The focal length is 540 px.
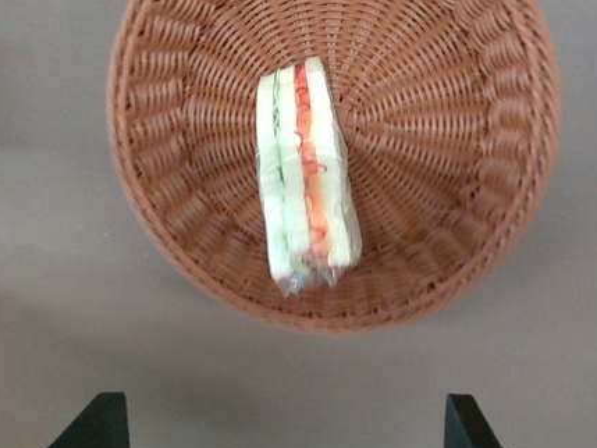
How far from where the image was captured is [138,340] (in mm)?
483

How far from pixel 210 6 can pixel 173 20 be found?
0.029 m

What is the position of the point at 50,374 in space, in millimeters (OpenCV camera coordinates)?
(-227, 139, 507)

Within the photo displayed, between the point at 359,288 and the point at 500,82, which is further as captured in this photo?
the point at 359,288

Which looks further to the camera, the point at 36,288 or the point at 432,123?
the point at 36,288

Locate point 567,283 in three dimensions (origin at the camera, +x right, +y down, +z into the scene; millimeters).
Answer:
(211, 47, 411)

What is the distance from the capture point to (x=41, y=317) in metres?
0.491

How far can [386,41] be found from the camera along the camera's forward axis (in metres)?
0.369

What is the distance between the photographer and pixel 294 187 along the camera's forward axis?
1.082ft

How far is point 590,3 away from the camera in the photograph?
353 mm

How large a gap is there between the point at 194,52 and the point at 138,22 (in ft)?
0.164

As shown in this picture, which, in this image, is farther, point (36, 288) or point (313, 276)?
point (36, 288)

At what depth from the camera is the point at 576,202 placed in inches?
15.41

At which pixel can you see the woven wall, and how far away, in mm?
[159, 53], 374 mm

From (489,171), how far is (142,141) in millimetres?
244

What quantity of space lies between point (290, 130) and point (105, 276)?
0.229m

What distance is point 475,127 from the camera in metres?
0.379

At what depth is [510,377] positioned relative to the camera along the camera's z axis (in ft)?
1.448
